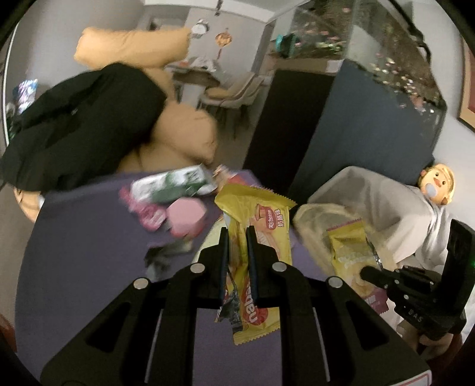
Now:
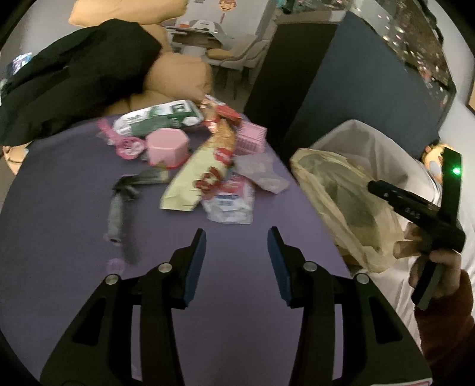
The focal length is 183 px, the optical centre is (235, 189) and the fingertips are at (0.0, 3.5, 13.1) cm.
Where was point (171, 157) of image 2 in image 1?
[192, 230]
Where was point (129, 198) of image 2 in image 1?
[161, 268]
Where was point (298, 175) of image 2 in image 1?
[300, 235]
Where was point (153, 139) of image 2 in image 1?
[173, 211]
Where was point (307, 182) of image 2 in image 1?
[309, 239]
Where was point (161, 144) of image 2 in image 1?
[182, 218]
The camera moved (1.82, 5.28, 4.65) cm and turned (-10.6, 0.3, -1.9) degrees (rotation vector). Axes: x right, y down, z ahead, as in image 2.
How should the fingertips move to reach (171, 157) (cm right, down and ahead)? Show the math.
Match in image 1: (192, 230)
Lens distortion: too large to triangulate
Estimated depth ≈ 23.7 cm
Right of the camera ≈ -8.8 cm
Down from the camera ≈ -4.4 cm
From the fingertips = (right, down, depth) − fingertips = (-8.8, -4.4, 23.7) − (0.0, 3.5, 13.1) = (-8.8, -7.9, 10.6) cm
Would closing now pinch that exact spot? no
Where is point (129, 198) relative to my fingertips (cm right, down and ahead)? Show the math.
Match in image 1: (161, 268)
Lens distortion: too large to triangulate
Estimated depth ≈ 18.9 cm
Right of the camera ≈ -12.5 cm
Down from the camera ≈ 1.1 cm
From the fingertips = (right, down, depth) − fingertips = (-12.5, 1.1, 18.9) − (0.0, 3.5, 13.1) = (-12.5, -2.4, 5.8) cm
Would closing now pinch that exact spot? no
